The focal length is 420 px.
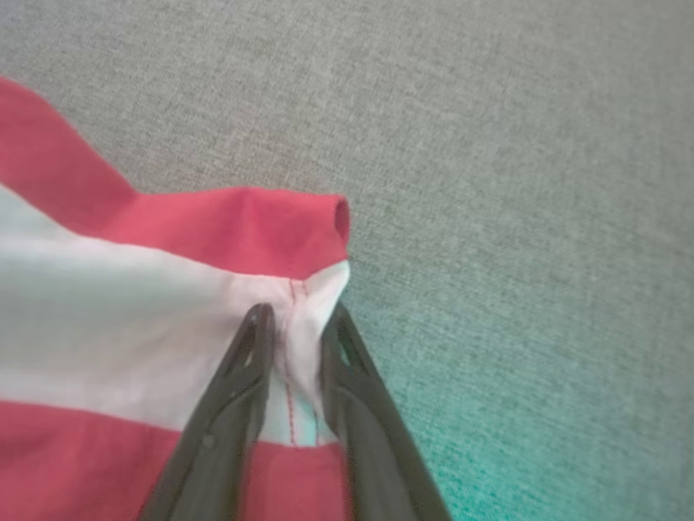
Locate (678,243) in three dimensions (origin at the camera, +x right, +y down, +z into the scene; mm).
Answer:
(93, -5, 128)

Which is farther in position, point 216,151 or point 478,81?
point 478,81

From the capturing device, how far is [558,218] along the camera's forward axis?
0.124 meters

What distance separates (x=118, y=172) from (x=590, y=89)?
151mm

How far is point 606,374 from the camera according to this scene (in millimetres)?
108

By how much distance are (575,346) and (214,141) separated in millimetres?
110

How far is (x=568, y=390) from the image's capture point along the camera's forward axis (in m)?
0.105

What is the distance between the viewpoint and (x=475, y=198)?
122 millimetres

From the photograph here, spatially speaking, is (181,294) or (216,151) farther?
(216,151)

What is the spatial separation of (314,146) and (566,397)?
0.092m

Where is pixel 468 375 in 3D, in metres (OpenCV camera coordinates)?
(0.029, 0.028, 0.102)

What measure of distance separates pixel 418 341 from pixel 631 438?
0.055 m

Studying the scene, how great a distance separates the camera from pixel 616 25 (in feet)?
0.551

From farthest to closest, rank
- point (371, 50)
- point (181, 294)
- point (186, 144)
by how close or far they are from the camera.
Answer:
point (371, 50), point (186, 144), point (181, 294)

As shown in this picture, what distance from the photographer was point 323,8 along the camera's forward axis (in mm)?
145

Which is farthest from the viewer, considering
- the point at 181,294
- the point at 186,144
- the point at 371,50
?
the point at 371,50

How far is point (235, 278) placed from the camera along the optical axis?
0.314ft

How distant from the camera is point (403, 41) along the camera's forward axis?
5.65 inches

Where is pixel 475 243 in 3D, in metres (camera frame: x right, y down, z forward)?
(0.034, -0.004, 0.116)

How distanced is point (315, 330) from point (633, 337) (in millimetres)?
84

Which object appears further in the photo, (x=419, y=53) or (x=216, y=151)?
(x=419, y=53)

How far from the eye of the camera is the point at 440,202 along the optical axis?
120 millimetres

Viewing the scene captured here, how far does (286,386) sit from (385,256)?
43 millimetres
